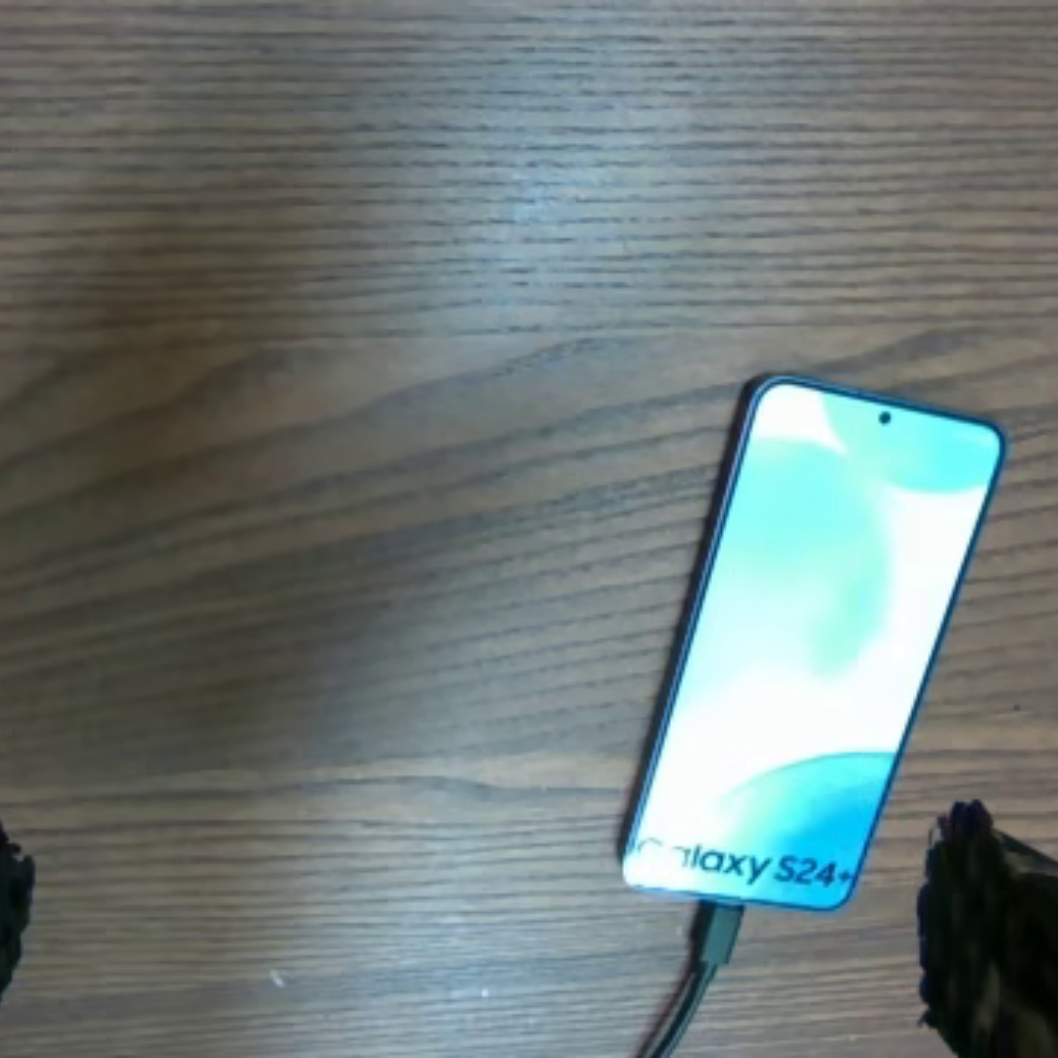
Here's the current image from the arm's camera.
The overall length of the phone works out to 0.158 meters.
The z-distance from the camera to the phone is 0.261 meters.
